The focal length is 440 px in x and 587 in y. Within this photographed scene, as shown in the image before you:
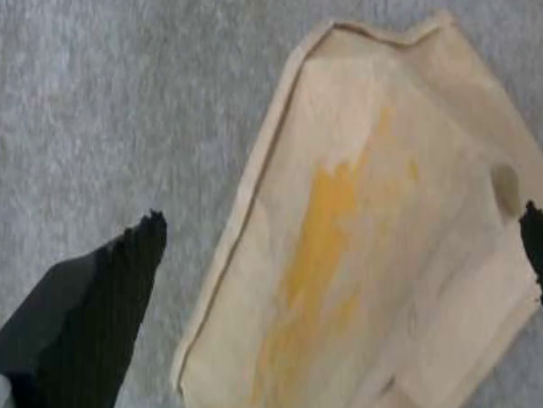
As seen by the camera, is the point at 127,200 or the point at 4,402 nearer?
the point at 4,402

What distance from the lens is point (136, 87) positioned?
28.2 cm

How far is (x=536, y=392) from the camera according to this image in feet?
0.643

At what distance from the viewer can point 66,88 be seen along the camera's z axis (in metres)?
0.308

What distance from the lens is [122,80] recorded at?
0.287m

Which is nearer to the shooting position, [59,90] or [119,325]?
[119,325]

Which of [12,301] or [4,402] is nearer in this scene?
[4,402]

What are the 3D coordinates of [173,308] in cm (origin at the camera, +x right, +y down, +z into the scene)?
(-6.2, 5.0, 28.6)

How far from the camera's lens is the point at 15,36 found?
325 mm

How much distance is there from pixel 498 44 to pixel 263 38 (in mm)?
118

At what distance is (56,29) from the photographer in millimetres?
307

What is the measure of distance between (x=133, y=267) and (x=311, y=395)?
0.086 meters

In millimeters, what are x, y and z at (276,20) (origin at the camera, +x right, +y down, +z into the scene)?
(3, -73, 238)

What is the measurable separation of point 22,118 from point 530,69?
0.325 m

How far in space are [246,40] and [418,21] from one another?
3.64 inches

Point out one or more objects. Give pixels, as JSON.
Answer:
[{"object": "bag", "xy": [364, 266]}]

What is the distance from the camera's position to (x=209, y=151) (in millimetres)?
264

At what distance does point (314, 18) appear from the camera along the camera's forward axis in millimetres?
228
